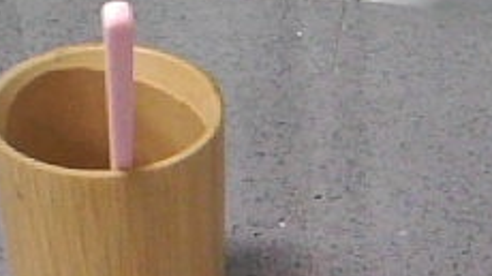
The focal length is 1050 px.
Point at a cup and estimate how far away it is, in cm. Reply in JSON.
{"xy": [116, 249], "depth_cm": 34.4}
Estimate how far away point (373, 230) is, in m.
0.513
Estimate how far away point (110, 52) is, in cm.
26.5
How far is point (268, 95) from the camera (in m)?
0.603
